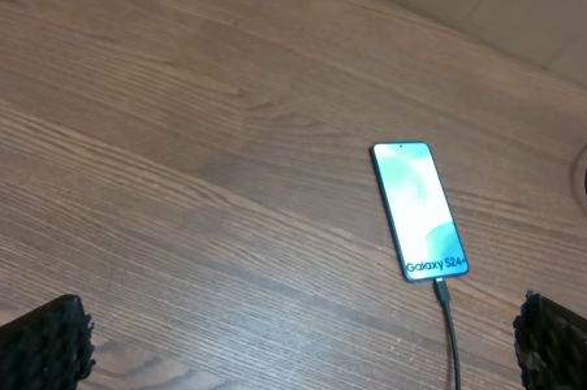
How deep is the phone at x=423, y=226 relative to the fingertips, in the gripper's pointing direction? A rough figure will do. 31cm
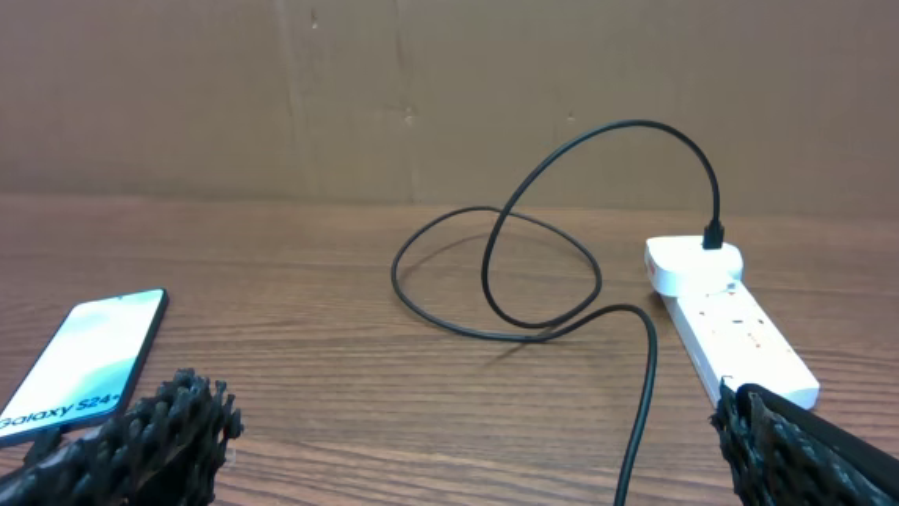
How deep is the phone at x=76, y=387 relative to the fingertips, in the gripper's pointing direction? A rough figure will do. 20cm
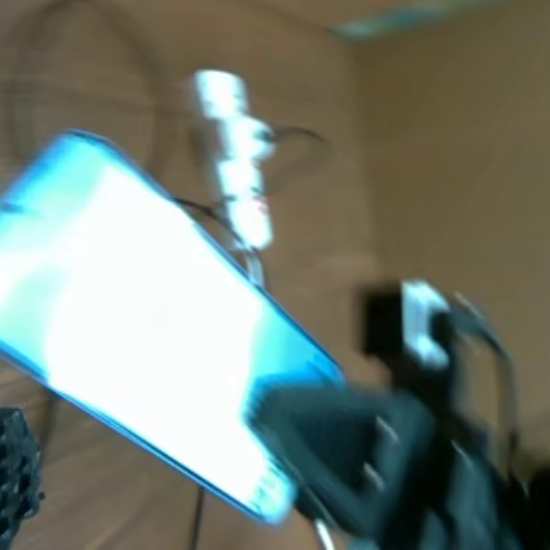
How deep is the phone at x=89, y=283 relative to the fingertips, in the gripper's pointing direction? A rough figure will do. 9cm
